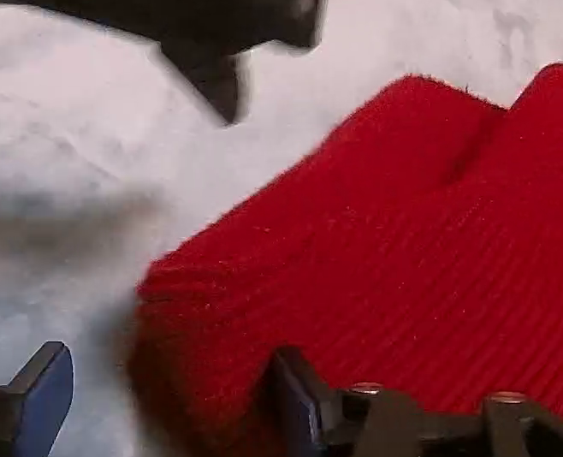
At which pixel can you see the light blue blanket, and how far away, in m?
(42, 183), 0.200 m

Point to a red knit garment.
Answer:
(504, 286)

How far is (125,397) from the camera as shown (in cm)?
16.5

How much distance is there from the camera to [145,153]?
22.4 centimetres

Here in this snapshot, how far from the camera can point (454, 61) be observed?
0.396m

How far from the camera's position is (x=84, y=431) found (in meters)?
0.155

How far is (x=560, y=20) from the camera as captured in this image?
0.531 meters

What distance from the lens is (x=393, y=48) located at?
0.372m
